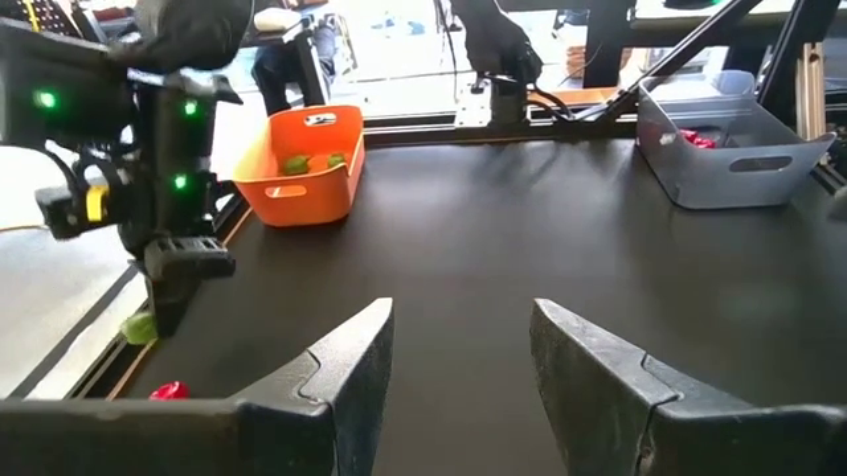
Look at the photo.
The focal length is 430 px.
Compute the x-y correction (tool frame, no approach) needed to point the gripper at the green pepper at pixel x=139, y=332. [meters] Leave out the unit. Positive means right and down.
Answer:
(-0.274, 0.154)
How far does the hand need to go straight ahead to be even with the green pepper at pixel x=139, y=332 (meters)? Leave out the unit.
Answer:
0.239
